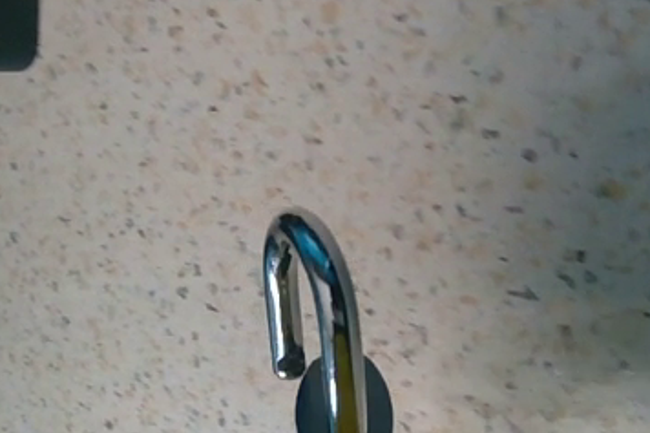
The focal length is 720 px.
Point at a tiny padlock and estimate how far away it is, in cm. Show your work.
Pixel: (342, 395)
Opposite edges: (296, 429), (391, 409)
Span in pixels = sqrt((391 - 296)^2 + (429 - 409)^2) = 97 px
Physical span ≈ 1.1 cm
Depth = focal length * physical span / span in pixels = 720 * 1.1 / 97 = 8.2 cm
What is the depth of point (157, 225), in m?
0.185
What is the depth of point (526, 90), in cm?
11.0
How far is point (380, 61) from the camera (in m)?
0.127
